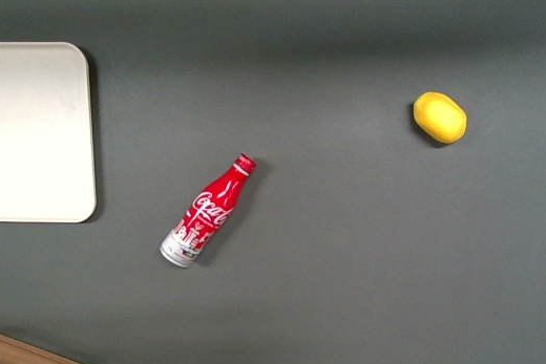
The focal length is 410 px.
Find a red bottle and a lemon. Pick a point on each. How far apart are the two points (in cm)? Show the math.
Red bottle: at (207, 211), depth ≈ 57.8 cm
Lemon: at (440, 119), depth ≈ 55.9 cm
Difference across the image ≈ 35.1 cm
Depth difference = 57.8 − 55.9 = 1.9 cm
Total distance = √(difference across the image² + depth difference²) = √(35.1² + 1.9²) = 35.2 cm
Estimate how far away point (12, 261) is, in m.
0.643
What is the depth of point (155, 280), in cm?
64.1
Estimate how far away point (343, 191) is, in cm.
61.4
